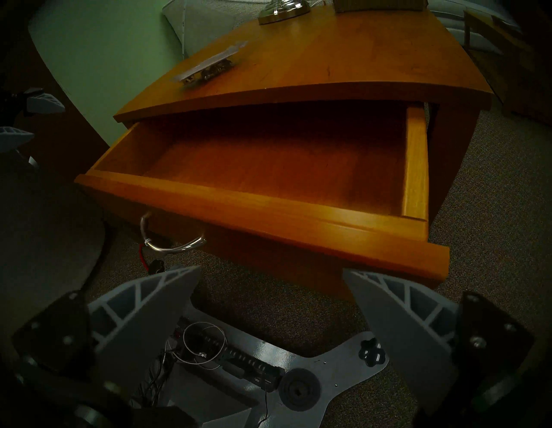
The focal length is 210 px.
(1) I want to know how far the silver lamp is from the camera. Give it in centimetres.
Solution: 45.7 centimeters
